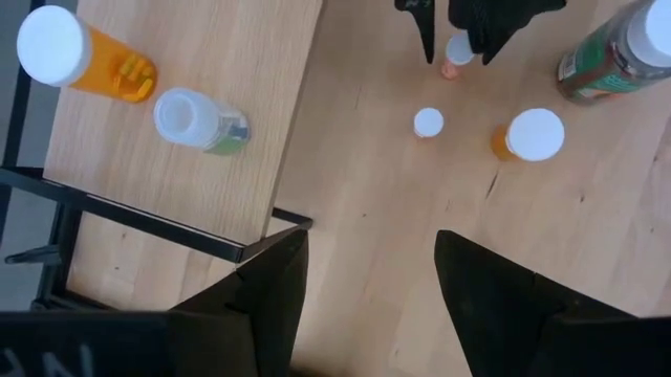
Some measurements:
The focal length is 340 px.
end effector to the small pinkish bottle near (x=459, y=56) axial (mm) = 236
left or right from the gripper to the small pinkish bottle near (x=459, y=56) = right
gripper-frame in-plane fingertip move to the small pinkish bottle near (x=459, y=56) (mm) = right by 100, up by 68
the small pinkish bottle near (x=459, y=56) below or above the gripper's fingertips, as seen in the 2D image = above
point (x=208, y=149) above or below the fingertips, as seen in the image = above
